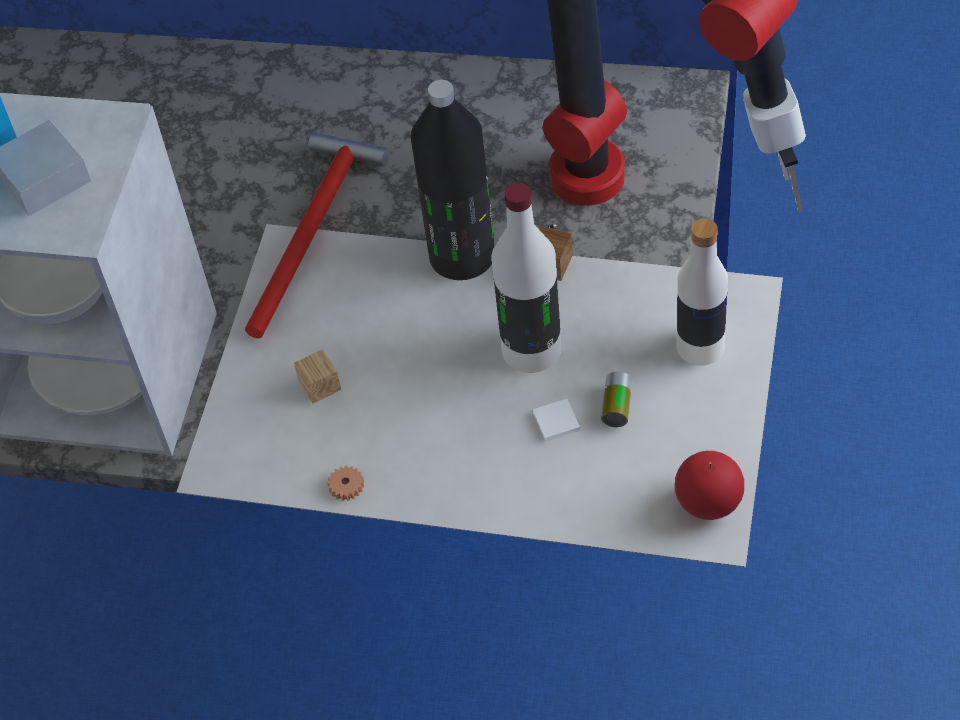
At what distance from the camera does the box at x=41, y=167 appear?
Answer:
204 centimetres
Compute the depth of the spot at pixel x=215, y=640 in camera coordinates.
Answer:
315 centimetres
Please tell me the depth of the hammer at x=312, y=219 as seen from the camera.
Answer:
250 centimetres
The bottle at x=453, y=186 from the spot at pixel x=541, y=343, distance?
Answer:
22 centimetres
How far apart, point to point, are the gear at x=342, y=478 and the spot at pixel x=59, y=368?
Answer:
41 centimetres
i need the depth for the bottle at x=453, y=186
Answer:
230 centimetres
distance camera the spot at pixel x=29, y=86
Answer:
272 centimetres
